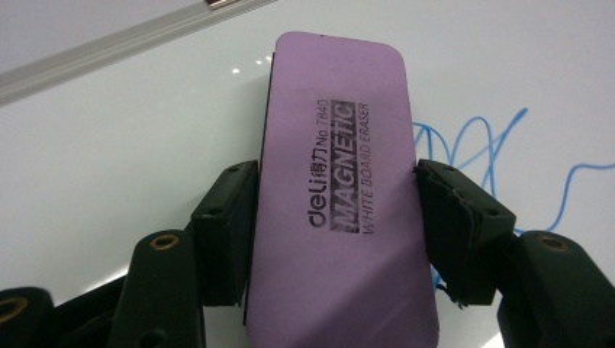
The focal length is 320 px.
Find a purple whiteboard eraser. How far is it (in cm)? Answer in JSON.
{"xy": [343, 287], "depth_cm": 7.8}
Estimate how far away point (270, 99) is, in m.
0.10
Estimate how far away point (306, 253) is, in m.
0.08
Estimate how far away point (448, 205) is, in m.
0.08
